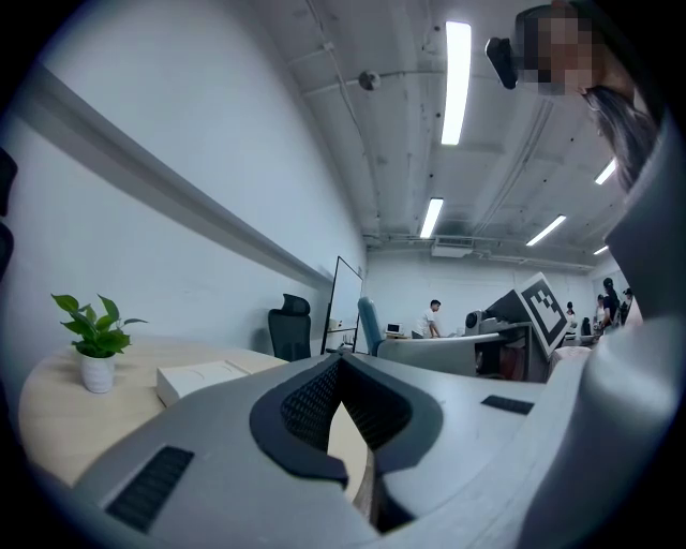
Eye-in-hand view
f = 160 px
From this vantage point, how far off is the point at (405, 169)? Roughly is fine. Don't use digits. Two hundred twenty-nine centimetres.
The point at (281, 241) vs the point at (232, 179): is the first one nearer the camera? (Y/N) N.
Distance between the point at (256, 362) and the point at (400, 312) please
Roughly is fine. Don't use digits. Three hundred seventy-one centimetres.
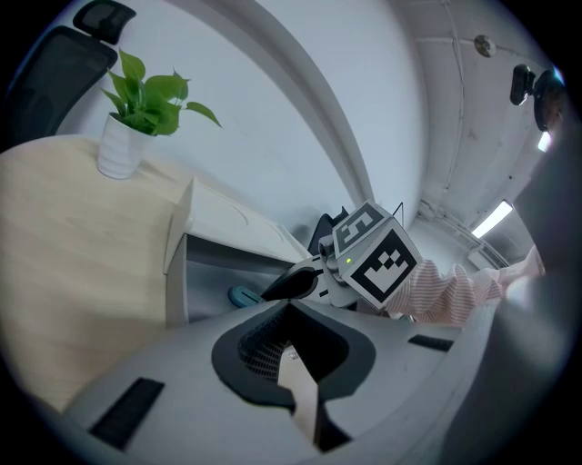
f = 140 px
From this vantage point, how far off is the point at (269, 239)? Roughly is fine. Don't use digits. Twenty-six centimetres.
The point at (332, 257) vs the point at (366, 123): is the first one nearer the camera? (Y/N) Y.
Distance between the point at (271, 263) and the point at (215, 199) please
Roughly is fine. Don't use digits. Sixteen centimetres.
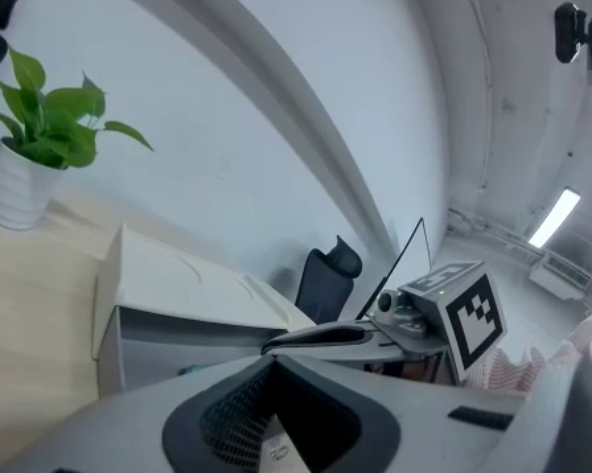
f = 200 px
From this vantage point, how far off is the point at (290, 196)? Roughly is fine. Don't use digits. One hundred three centimetres.
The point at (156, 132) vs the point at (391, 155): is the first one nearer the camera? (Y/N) Y.
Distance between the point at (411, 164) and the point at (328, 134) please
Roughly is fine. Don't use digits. Ninety-seven centimetres.
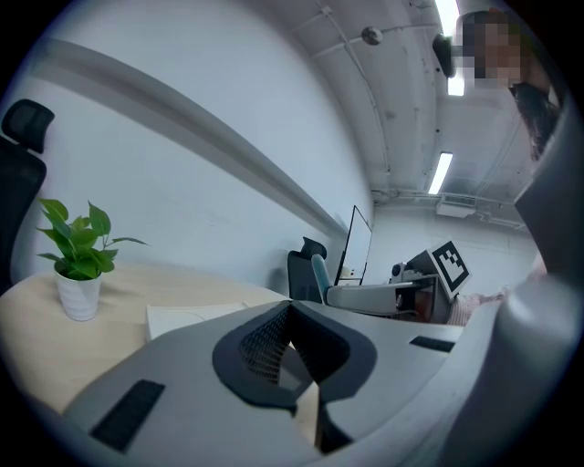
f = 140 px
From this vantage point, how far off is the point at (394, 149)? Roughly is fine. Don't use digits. Two hundred three centimetres.
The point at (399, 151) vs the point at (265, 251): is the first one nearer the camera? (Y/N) N.
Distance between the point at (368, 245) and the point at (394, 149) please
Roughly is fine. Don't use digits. One hundred ninety-four centimetres.
